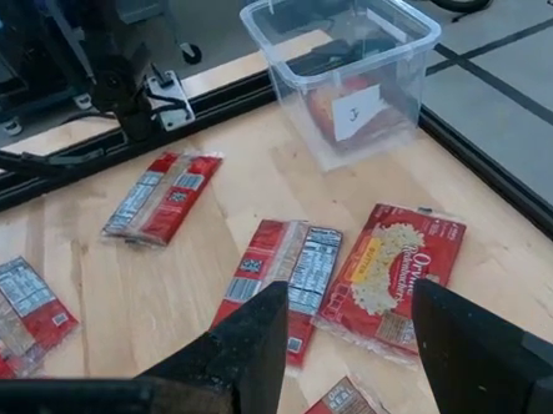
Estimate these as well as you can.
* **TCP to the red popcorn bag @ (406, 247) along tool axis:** 30 cm
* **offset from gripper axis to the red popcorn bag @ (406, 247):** 9 cm right; 11 cm down
